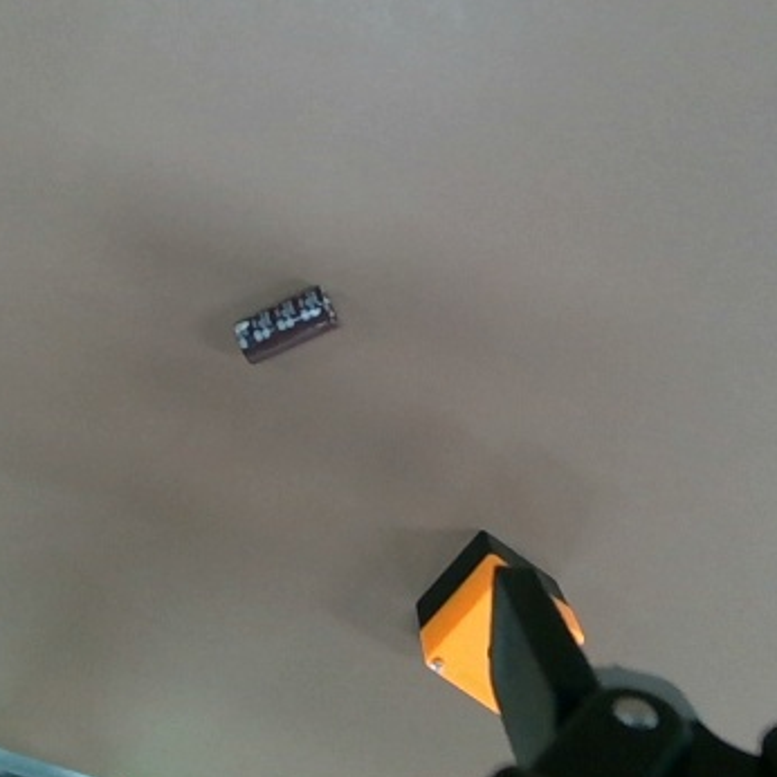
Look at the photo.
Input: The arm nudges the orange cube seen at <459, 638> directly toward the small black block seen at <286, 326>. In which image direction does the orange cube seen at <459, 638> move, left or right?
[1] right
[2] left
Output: [2] left
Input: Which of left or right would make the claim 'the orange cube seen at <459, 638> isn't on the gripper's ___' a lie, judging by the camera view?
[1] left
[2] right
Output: [2] right
